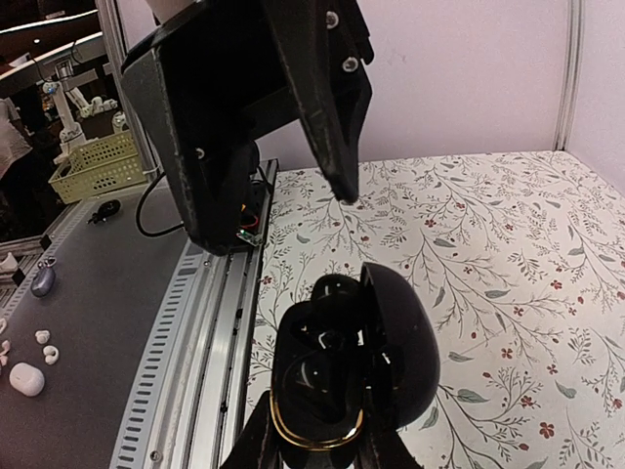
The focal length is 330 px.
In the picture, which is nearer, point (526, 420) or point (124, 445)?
point (526, 420)

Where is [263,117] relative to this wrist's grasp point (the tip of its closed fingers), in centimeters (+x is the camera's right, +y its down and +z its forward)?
(-2.4, -10.4, 4.9)

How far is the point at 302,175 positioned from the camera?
0.650 meters

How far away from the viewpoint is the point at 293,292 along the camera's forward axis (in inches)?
15.76

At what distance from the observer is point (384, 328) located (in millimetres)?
76

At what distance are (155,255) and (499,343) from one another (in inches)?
19.42

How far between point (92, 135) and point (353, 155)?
1337 millimetres

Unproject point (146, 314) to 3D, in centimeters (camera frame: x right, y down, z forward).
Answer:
(-21.7, 10.6, 39.0)

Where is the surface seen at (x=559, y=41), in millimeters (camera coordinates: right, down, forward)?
(575, -447, 541)

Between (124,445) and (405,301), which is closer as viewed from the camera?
(405,301)

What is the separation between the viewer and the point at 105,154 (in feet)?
2.839

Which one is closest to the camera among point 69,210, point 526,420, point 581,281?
point 526,420

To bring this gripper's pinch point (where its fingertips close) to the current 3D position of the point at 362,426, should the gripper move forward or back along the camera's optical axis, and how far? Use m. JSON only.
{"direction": "back", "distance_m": 0.029}

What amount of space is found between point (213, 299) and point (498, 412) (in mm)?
345

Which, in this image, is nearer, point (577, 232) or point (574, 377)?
point (574, 377)

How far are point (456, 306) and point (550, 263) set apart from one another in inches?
6.54

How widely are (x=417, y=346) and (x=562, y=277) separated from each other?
41.2 centimetres

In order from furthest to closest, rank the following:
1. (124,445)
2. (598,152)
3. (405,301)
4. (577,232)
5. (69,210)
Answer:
(69,210) > (598,152) > (577,232) > (124,445) > (405,301)

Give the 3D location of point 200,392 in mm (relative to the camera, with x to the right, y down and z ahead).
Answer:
(-113, 161, 296)

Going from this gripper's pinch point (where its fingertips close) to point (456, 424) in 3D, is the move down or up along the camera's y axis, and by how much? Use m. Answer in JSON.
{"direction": "down", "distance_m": 0.116}

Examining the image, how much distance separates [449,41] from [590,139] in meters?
0.410

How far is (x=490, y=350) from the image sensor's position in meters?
0.294

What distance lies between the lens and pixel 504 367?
0.900 ft

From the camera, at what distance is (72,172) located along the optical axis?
2.592ft

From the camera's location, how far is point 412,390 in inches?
2.45

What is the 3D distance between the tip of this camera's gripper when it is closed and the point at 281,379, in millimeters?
29

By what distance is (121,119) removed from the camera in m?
0.998
